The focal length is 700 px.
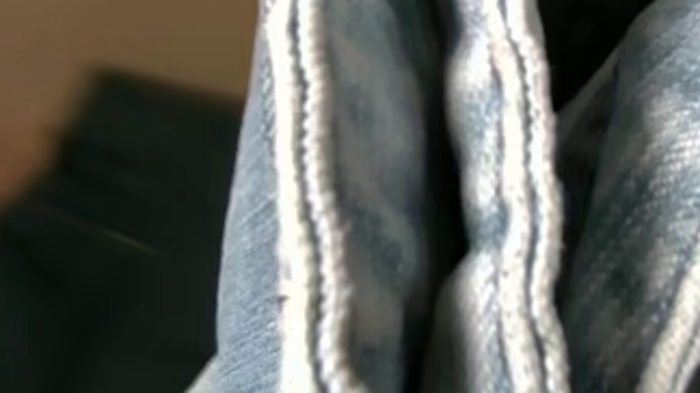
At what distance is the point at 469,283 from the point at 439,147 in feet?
0.068

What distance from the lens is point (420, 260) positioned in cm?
8.6

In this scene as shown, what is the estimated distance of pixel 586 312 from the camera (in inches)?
3.02

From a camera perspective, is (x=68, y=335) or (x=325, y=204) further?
(x=68, y=335)

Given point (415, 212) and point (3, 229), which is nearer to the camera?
point (415, 212)

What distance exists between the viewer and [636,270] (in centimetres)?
7.3

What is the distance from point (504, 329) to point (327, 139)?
0.028 m

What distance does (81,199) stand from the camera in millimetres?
444

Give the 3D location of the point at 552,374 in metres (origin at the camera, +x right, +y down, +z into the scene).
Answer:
(0.020, 0.018, 0.069)

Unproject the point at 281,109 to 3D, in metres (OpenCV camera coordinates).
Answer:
(-0.007, -0.010, 0.079)

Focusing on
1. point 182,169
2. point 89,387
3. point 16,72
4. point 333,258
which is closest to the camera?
point 333,258

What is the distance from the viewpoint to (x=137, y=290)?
0.414 metres

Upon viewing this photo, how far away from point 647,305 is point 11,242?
429 mm

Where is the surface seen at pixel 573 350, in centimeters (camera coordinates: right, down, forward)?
(2.5, 1.7, 7.6)

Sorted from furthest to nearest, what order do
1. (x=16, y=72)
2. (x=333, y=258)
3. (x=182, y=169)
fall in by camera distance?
(x=16, y=72), (x=182, y=169), (x=333, y=258)

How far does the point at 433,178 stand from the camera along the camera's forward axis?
0.292 ft

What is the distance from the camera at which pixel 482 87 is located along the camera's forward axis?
79 mm

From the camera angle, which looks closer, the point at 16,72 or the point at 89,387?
the point at 89,387

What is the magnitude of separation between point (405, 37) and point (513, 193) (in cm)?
2.7

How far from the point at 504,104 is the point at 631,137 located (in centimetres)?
1.6

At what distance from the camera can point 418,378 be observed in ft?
0.275

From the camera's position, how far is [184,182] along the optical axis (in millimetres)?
433
